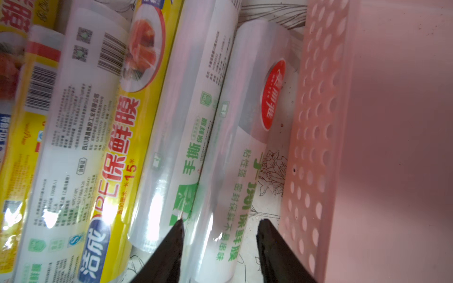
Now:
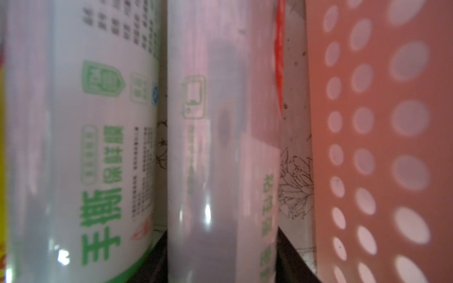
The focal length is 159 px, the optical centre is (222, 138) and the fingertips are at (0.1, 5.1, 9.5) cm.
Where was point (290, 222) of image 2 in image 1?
[273, 196]
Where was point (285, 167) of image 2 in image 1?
[275, 161]
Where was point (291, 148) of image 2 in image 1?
[281, 151]
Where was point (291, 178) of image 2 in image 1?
[278, 169]
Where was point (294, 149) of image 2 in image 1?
[283, 152]
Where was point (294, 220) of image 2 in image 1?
[276, 196]
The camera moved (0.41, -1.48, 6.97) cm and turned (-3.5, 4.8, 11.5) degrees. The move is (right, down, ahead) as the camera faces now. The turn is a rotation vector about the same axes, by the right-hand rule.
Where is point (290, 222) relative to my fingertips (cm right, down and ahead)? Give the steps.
Same point in image 1: (273, 196)
Lens distortion: small
With the camera's turn undone = (273, 196) rotated by (3.5, -4.8, -11.5) degrees = (267, 175)
Disparity in y = 175 − 222 = -47 px
Pixels from centre = 175 − 138 = 37 px
Depth = (focal length × move down − pixels from centre × move ahead) ÷ disparity = (159 × (-1.48) − 37 × 6.97) ÷ (-47) = (-235.32 − 257.89) ÷ (-47) = -493.21 ÷ (-47) = 10.5 cm
Right of the camera ≈ 4.5 cm
Down from the camera ≈ 5.1 cm
Offset = (right, down, depth) − fingertips = (4.5, 5.1, 10.5) − (0.1, 5.1, 9.5) = (4.4, 0.0, 1.0) cm
Between the fingers? maybe
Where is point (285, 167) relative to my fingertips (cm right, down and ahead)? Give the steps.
Same point in image 1: (275, 161)
Lens distortion: small
With the camera's turn undone = (275, 161) rotated by (3.5, -4.8, -11.5) degrees = (263, 141)
Disparity in y = 141 − 167 = -26 px
Pixels from centre = 141 − 138 = 3 px
Depth = (focal length × move down − pixels from centre × move ahead) ÷ disparity = (159 × (-1.48) − 3 × 6.97) ÷ (-26) = (-235.32 − 20.91) ÷ (-26) = -256.23 ÷ (-26) = 9.9 cm
Right of the camera = (x − centre x) × depth ÷ focal length = (285 − 222) × 9.9 ÷ 159 = 3.9 cm
Down from the camera = (y − centre y) × depth ÷ focal length = (167 − 138) × 9.9 ÷ 159 = 1.8 cm
Offset = (right, down, depth) − fingertips = (3.9, 1.8, 9.9) − (0.1, 5.1, 9.5) = (3.8, -3.3, 0.4) cm
Between the fingers? no
